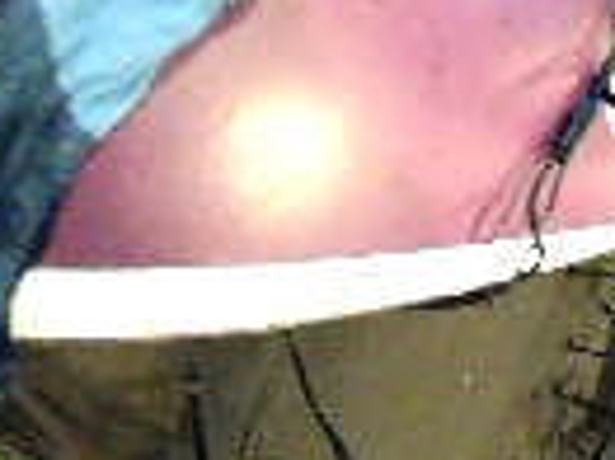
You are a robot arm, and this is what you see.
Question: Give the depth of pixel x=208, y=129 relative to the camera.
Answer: 14 cm

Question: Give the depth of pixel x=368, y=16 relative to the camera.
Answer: 16 cm

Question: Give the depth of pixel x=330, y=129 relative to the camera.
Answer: 17 cm

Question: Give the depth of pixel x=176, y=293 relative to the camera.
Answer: 15 cm

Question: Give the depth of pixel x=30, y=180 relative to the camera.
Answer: 10 cm

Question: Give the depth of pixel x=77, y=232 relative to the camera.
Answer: 13 cm

